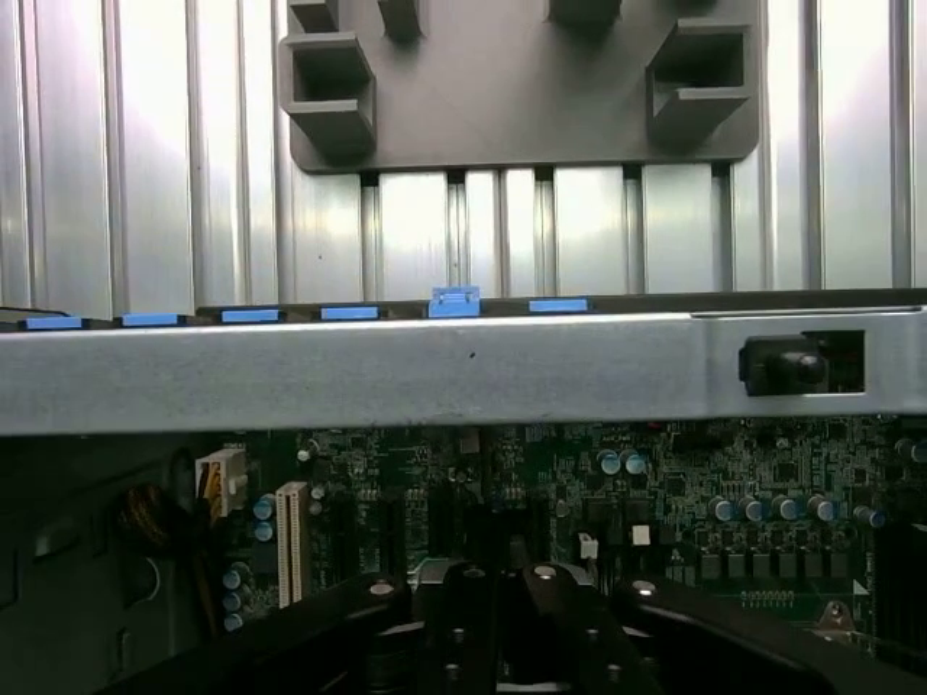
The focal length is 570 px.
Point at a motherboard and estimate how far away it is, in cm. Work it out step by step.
Location: (758, 513)
Edge pixels: (224, 521), (881, 525)
Apparent size = √((881 - 224)² + (525 - 521)²) = 657 px
Actual size ≈ 27.3 cm
Distance from the camera = focal length × actual size / apparent size = 570 × 27.3 / 657 = 23.7 cm
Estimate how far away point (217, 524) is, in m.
0.240
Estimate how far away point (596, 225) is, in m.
0.257
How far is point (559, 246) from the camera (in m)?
0.258
